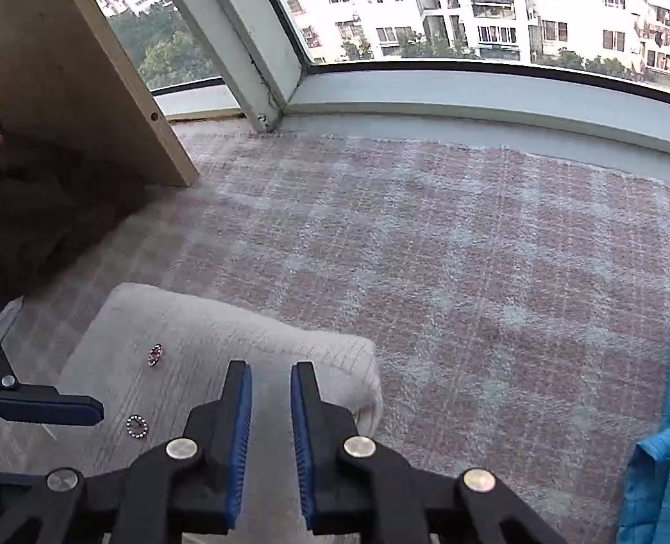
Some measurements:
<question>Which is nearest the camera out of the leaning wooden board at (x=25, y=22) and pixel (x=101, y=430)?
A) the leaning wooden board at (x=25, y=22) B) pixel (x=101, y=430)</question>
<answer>B</answer>
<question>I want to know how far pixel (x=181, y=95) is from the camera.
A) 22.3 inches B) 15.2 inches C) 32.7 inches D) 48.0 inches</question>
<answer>B</answer>
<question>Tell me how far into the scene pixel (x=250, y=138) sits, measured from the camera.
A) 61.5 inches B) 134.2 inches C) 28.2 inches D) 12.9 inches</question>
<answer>D</answer>
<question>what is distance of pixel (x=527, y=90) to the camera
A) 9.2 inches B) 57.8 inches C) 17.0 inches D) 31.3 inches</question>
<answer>A</answer>
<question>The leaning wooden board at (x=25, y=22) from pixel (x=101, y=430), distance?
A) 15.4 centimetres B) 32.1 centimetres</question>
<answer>B</answer>
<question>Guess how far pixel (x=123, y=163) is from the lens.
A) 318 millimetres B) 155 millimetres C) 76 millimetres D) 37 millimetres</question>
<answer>A</answer>
